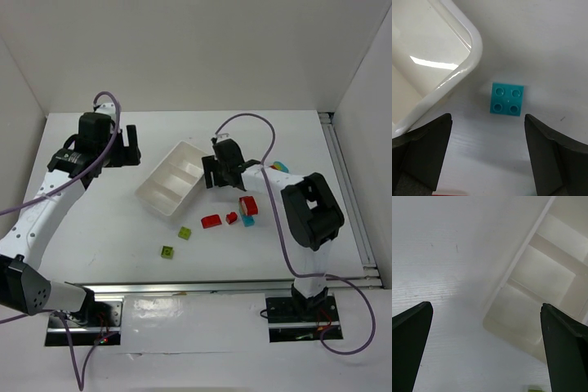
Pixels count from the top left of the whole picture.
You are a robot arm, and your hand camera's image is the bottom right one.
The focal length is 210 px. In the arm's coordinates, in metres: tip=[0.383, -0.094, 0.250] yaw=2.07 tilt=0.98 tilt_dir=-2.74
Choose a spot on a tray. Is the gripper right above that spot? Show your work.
Tray: pixel (486, 308)
Spot straight below the gripper: (470, 304)
Offset right in the image ≈ 0.030 m
Offset up in the image ≈ -0.008 m
Image right, in the arm's axes = (cos(yaw), sin(yaw)) = (cos(2.07), sin(2.07)) = (-0.479, 0.878)
Image up, in the arm's axes = (-sin(yaw), cos(yaw)) = (-0.878, -0.479)
Move = offset right × image right + offset up × image up = 0.030 × (-0.479, 0.878) + (-0.008) × (-0.878, -0.479) = (-0.007, 0.030) m
Goal = tip + move = (0.383, -0.094) + (-0.007, 0.030) = (0.376, -0.064) m
Distance to move = √((-0.007)² + 0.030²) = 0.031 m
Lined up (within 0.02 m)? 0.031 ≥ 0.02, so no
